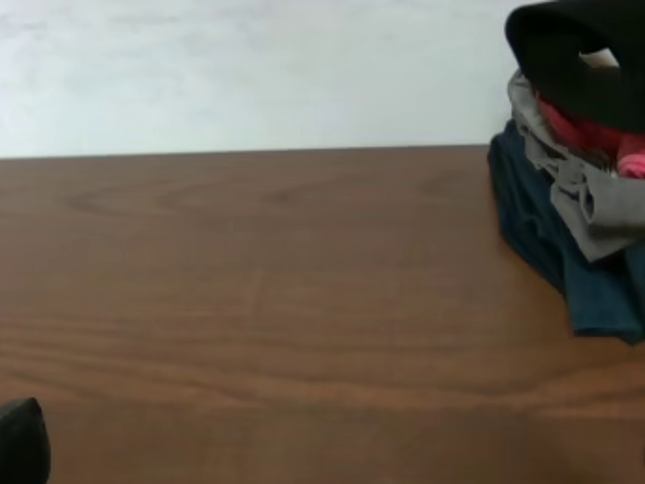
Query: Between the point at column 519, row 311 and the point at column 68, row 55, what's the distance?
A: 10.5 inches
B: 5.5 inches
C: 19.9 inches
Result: C: 19.9 inches
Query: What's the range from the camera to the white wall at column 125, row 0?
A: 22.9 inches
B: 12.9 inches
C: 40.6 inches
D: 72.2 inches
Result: A: 22.9 inches
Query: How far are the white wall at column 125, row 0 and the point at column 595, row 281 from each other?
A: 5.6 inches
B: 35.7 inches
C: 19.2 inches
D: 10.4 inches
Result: C: 19.2 inches
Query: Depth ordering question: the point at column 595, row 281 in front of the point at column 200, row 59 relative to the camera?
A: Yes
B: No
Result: A: Yes
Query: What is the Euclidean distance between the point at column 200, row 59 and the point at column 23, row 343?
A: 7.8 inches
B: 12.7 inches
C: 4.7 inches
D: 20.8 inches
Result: B: 12.7 inches
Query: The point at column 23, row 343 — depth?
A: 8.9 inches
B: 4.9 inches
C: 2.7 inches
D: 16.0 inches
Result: D: 16.0 inches
